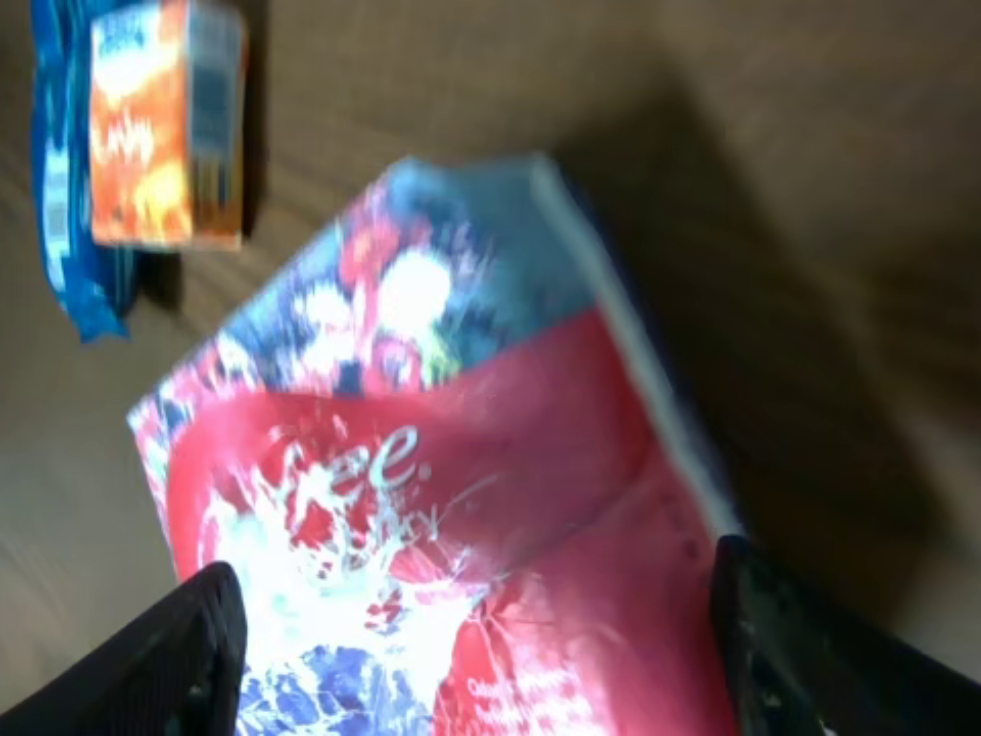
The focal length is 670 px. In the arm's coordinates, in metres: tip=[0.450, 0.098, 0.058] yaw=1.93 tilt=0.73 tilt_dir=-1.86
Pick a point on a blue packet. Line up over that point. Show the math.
Blue packet: at (88, 268)
Where the gripper would land: (479, 596)
Offset right in the image ≈ -0.183 m
Offset up in the image ≈ 0.064 m
Image right, in the arm's axes = (cos(yaw), sin(yaw)) = (cos(1.93), sin(1.93)) = (-0.352, 0.936)
Image up, in the arm's axes = (-sin(yaw), cos(yaw)) = (-0.936, -0.352)
Move = offset right · image right + offset up · image up = -0.183 · (-0.352, 0.936) + 0.064 · (-0.936, -0.352) = (0.005, -0.194) m
Goal = tip + move = (0.450, 0.098) + (0.005, -0.194) = (0.455, -0.096) m
Length of the move = √(0.005² + (-0.194)²) = 0.194 m
Already lined up (within 0.02 m)? 0.194 ≥ 0.02, so no
